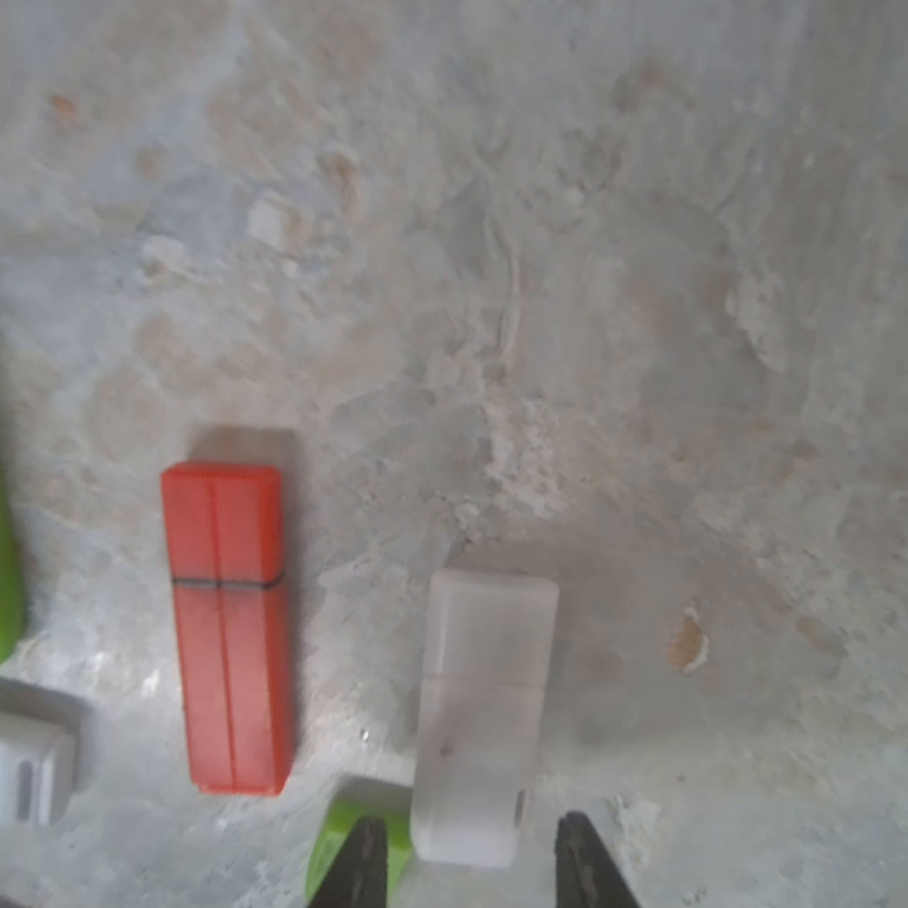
If the white translucent usb drive @ (481, 713) and the capped red drive @ (230, 627) exchange spots in this image, where does the white translucent usb drive @ (481, 713) sit relative to the capped red drive @ (230, 627), right or left?
left
Would a coin placed midway between the capped red drive @ (230, 627) and the white translucent usb drive @ (481, 713) be on the left of the white translucent usb drive @ (481, 713) in the photo?
yes
